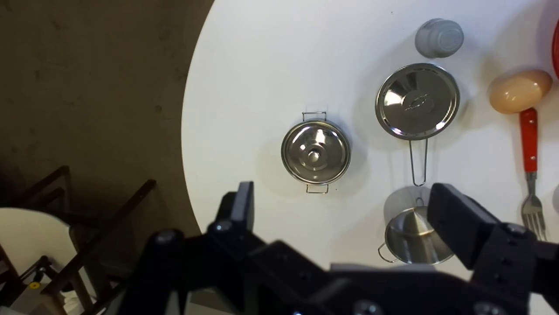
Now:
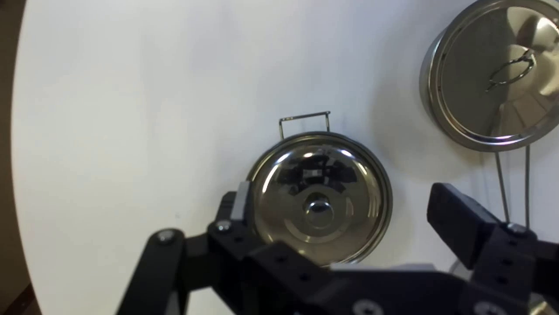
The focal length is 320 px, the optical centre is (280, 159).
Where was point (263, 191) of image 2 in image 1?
[292, 144]
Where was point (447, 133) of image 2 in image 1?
[384, 128]
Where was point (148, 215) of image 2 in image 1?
[239, 147]
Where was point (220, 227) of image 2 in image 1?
on the gripper
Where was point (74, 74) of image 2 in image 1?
[214, 76]
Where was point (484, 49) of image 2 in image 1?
[406, 90]
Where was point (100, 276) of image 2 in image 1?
[214, 172]
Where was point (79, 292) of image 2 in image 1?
[203, 178]
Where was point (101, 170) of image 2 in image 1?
[220, 122]
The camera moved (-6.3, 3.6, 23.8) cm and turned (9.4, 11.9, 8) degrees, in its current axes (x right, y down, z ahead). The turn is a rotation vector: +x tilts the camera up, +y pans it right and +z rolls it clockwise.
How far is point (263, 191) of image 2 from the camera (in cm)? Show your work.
In image 1: (292, 144)
Lens distortion: small
With the camera's turn undone = (292, 144) rotated by (-9.4, -11.9, -8) degrees = (226, 200)
Shift in x = 226 - 263 = -37 px
Pixels from centre = 226 - 280 = -54 px
Depth = (focal length * move right - pixels from centre * move ahead) / shift = (320 * (-6.3) - (-54) * 23.8) / (-37) = (-2016 - (-1285.2)) / (-37) = -730.8 / (-37) = 19.8 cm
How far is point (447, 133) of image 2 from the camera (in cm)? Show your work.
In image 1: (384, 128)
Lens distortion: small
With the camera's turn undone = (384, 128) rotated by (-9.4, -11.9, -8) degrees = (313, 172)
Shift in x = 313 - 447 = -134 px
Pixels from centre = 313 - 280 = 33 px
Depth = (focal length * move right - pixels from centre * move ahead) / shift = (320 * (-6.3) - 33 * 23.8) / (-134) = (-2016 - 785.4) / (-134) = -2801.4 / (-134) = 20.9 cm
